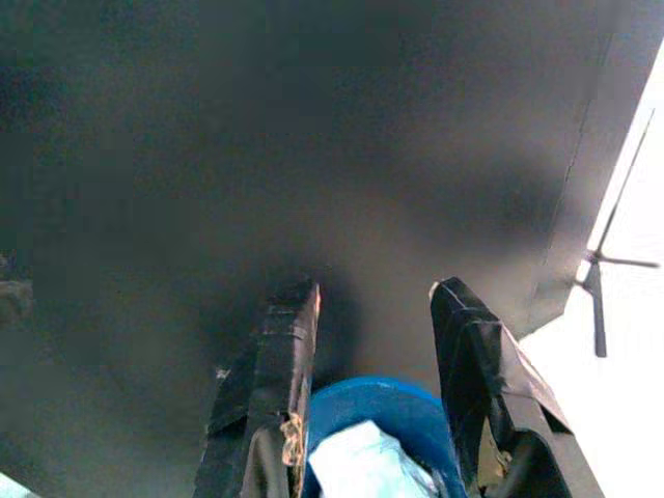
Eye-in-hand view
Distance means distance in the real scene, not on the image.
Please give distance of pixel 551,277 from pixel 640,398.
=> 26 centimetres
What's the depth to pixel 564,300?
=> 92 centimetres
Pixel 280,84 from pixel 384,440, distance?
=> 52 centimetres
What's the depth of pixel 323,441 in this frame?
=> 61 centimetres
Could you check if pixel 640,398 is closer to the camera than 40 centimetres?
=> Nope
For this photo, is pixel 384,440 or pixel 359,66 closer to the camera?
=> Pixel 359,66
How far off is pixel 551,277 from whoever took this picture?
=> 82 centimetres
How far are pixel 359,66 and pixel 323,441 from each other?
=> 51 centimetres
